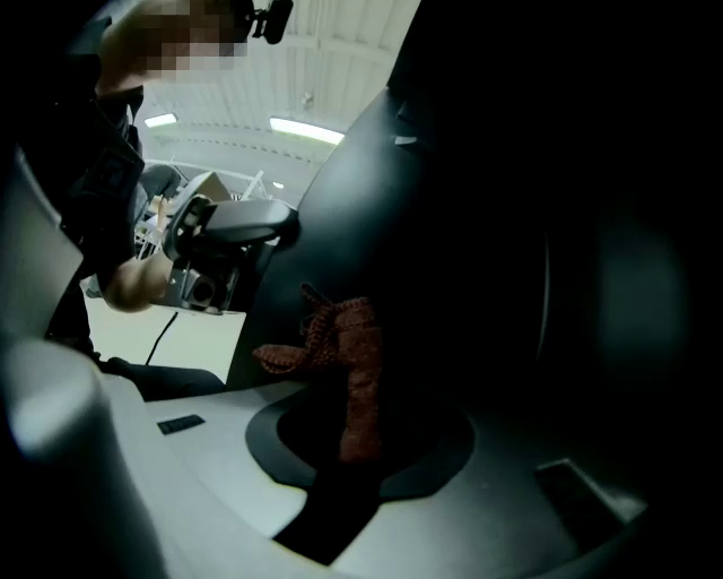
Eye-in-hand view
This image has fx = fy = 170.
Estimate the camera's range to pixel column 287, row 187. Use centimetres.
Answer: Somewhere near 300.6 centimetres.
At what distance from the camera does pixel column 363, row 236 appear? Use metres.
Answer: Close to 0.132 metres.
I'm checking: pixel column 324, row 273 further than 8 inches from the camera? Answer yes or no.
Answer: No
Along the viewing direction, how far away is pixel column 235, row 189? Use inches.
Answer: Approximately 81.2 inches.
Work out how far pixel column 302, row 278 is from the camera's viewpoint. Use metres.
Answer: 0.123 metres or so.
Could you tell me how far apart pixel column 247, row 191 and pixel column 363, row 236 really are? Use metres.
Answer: Roughly 2.507 metres.
